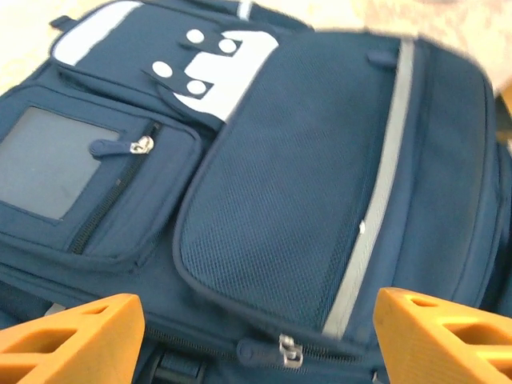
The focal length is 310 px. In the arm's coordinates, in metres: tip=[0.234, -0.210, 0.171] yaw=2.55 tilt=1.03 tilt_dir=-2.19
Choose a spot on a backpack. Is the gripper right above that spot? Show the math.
Backpack: pixel (304, 199)
Spot straight below the gripper: (250, 345)
Error right in the image ≈ 0.033 m
Error up in the image ≈ 0.085 m
Image right, in the arm's axes = (cos(yaw), sin(yaw)) = (cos(2.55), sin(2.55)) = (-0.830, 0.558)
Image up, in the arm's axes = (-sin(yaw), cos(yaw)) = (-0.558, -0.830)
Move = error right · image right + error up · image up = 0.033 · (-0.830, 0.558) + 0.085 · (-0.558, -0.830) = (-0.075, -0.052) m
Goal = tip + move = (0.234, -0.210) + (-0.075, -0.052) = (0.159, -0.262) m
Distance to move = √((-0.075)² + (-0.052)²) = 0.091 m
Lined up (within 0.02 m)? 0.091 ≥ 0.02, so no
